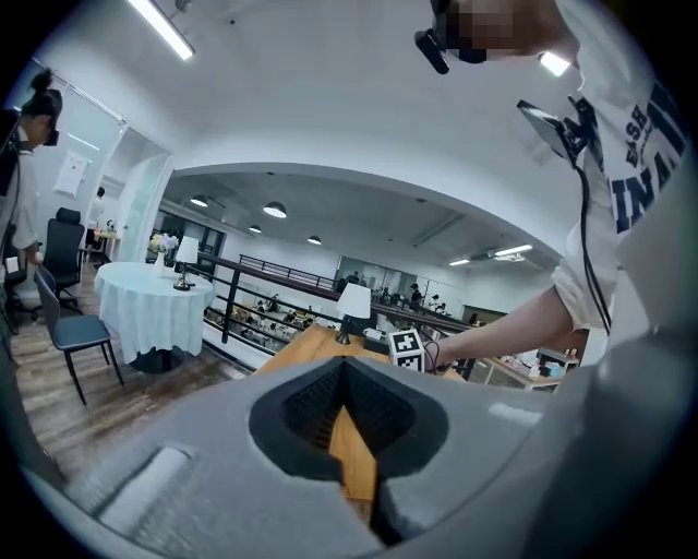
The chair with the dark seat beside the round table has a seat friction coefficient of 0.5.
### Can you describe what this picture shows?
A fisheye view past a gripper's dark jaws shows a person reaching over a wooden table on an upper floor, with a cloth-covered table and chairs to the left and a busy open workspace below the railing.

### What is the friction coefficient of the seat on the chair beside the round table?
The chair's seat has a friction coefficient of 0.5.

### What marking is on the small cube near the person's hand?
It has a black and white square marker pattern on it.

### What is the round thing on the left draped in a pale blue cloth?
A table.

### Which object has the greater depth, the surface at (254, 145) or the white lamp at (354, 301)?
Farther: the surface at (254, 145)

